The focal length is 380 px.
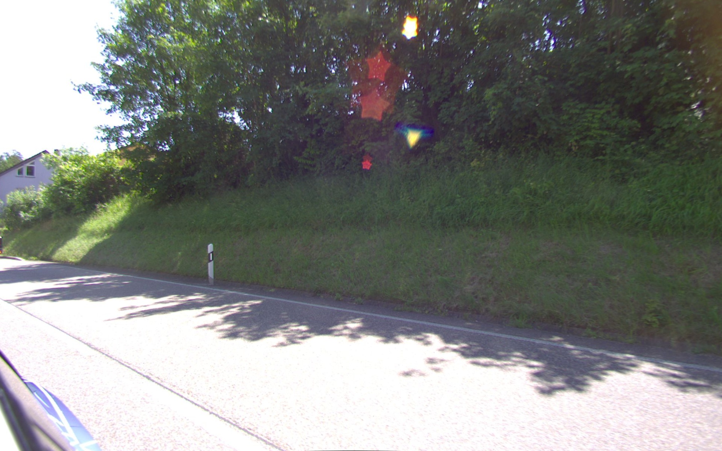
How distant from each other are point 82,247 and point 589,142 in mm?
21787

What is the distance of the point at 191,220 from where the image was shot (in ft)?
49.8

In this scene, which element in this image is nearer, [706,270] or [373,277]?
[706,270]

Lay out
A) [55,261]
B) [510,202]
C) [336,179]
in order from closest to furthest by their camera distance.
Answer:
1. [510,202]
2. [336,179]
3. [55,261]

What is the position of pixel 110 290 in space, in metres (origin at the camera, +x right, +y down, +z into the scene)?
(-6.15, 1.62, 9.43)

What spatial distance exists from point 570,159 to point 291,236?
7.39m

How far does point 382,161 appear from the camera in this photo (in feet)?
41.4

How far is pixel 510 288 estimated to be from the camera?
21.0 ft

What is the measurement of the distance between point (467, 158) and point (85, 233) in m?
20.8

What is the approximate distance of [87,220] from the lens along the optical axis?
868 inches

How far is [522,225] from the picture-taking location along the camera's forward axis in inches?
294

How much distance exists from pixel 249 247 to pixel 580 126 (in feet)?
30.8

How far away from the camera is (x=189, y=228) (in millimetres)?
15096

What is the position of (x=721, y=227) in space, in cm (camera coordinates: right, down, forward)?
(548, 5, 561)

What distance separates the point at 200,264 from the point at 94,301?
4.37 metres

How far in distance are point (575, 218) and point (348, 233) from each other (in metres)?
5.20

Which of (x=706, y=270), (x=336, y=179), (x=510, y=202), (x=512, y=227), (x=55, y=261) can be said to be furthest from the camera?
(x=55, y=261)

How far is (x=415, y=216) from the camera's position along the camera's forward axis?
9127 mm

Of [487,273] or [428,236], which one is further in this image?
[428,236]

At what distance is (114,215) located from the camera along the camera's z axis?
68.2 ft

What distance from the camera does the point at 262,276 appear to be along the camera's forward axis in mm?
10067

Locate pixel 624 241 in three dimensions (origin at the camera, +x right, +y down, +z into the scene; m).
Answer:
(4.46, 0.28, 6.22)

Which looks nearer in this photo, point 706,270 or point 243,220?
point 706,270
